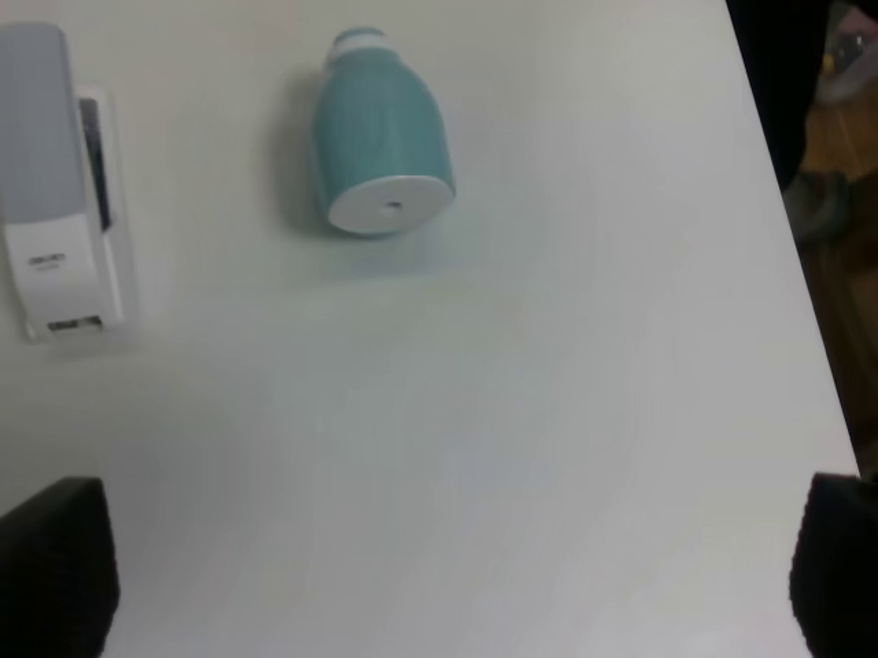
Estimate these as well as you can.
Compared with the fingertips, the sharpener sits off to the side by 28 millimetres left.
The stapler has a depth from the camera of 355 millimetres.
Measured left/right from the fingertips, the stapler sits 165 millimetres left.
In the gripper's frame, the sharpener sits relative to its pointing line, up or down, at 17 millimetres up.
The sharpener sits 350 millimetres from the camera.
